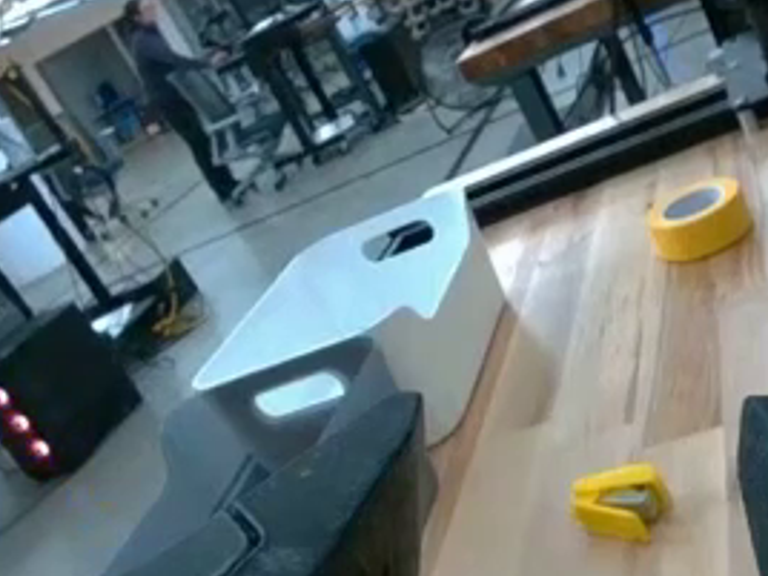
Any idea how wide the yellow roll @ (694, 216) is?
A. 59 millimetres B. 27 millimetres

A

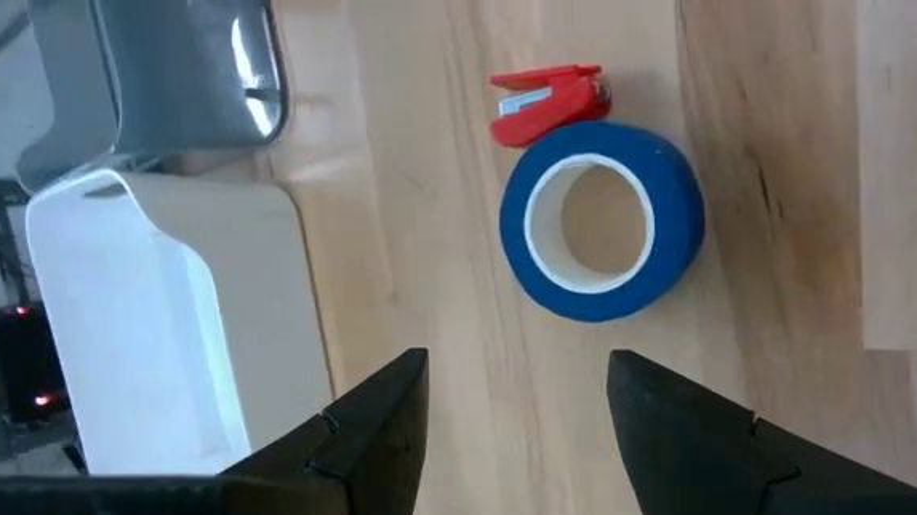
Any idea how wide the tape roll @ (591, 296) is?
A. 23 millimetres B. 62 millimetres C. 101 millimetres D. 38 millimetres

B

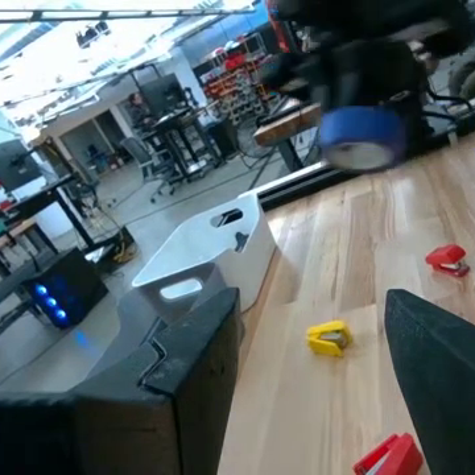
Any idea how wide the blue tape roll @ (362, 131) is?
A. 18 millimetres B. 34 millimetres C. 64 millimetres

C

